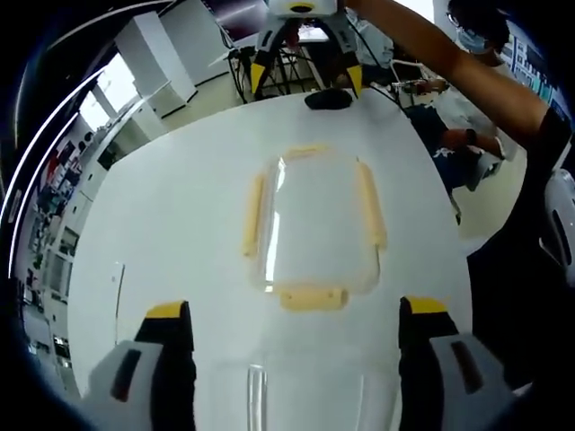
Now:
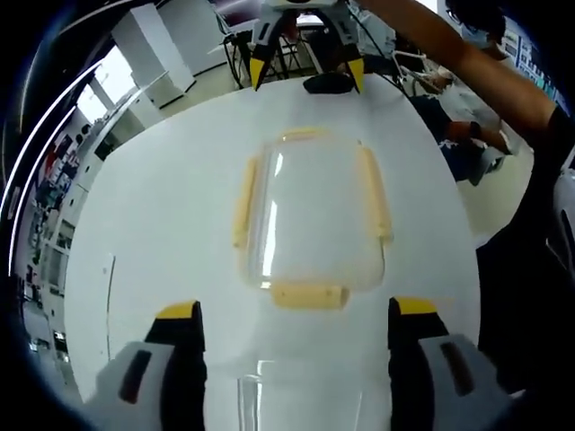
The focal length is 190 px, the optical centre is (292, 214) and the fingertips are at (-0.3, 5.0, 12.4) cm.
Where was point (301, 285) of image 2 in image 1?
[305, 288]
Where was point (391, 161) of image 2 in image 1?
[386, 175]
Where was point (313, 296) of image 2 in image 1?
[316, 298]
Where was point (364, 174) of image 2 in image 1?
[361, 188]
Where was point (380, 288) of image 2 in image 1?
[377, 291]
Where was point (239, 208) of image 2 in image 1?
[247, 221]
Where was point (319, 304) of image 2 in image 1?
[322, 305]
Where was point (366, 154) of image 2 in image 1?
[363, 170]
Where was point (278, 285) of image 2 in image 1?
[283, 289]
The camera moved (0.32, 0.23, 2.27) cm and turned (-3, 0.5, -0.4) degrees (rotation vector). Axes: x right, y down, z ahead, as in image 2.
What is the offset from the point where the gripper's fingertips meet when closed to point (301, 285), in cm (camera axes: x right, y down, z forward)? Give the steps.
Same point in image 1: (305, 288)
Lens distortion: small
Without the rotation = (305, 288) rotated by (3, -0.5, 0.4) degrees = (303, 277)
Shift in y = 277 - 285 = -8 px, too small to triangulate
Estimated depth ≈ 16.6 cm
Right of the camera ≈ 0.8 cm
Down from the camera ≈ 6.5 cm
From the fingertips = (right, down, depth) - fingertips = (0.8, 6.5, 16.6) - (-0.3, 5.0, 12.4) = (1.1, 1.5, 4.2) cm
Between the fingers? no
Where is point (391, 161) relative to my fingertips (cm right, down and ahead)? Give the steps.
Same point in image 1: (386, 175)
Lens distortion: too large to triangulate
Estimated depth ≈ 21.1 cm
Right of the camera ≈ 12.6 cm
Down from the camera ≈ -6.8 cm
From the fingertips = (right, down, depth) - fingertips = (12.6, -6.8, 21.1) - (-0.3, 5.0, 12.4) = (12.9, -11.8, 8.7) cm
Between the fingers? no
